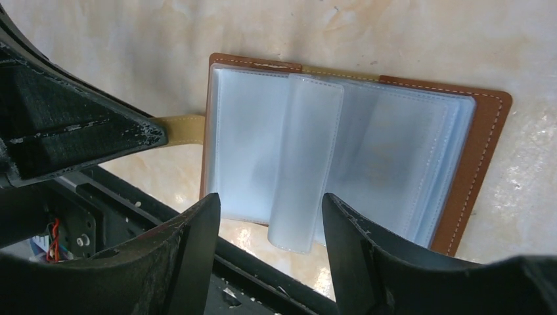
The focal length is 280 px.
Input: Work out how far the surface at (x=177, y=241) is from the camera's viewpoint.
Output: about 0.085 meters
Input: How much is the distance from the surface at (x=341, y=73) to the surface at (x=177, y=241)?
Output: about 0.121 meters
Input: Need depth of the surface at (x=341, y=73) from the camera.
Output: about 0.157 meters
